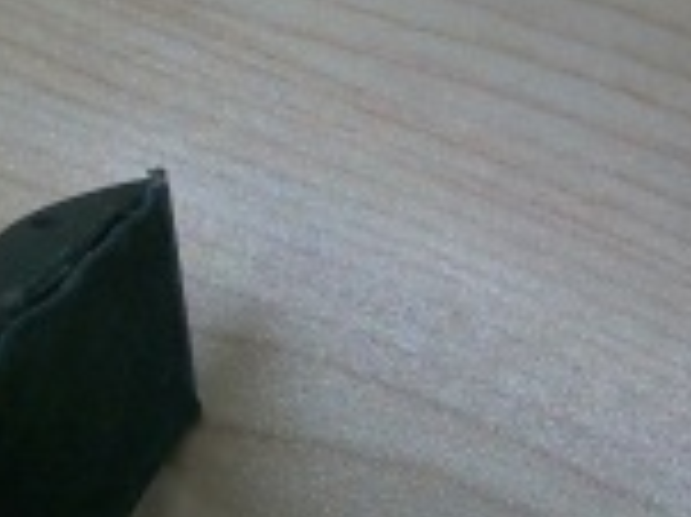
What's the depth to the surface at (336,322)?
A: 7 inches B: 13 inches C: 4 inches
C
I'm trying to tell which is farther from the camera, the surface at (674,258) or the surface at (52,327).
A: the surface at (674,258) B: the surface at (52,327)
A
Guess how far the surface at (98,244) is from the lens.
A: 3 inches B: 6 inches C: 24 inches D: 12 inches
A
I want to know how far the surface at (496,212) is from the camera.
A: 8 inches B: 27 inches C: 14 inches D: 4 inches
D
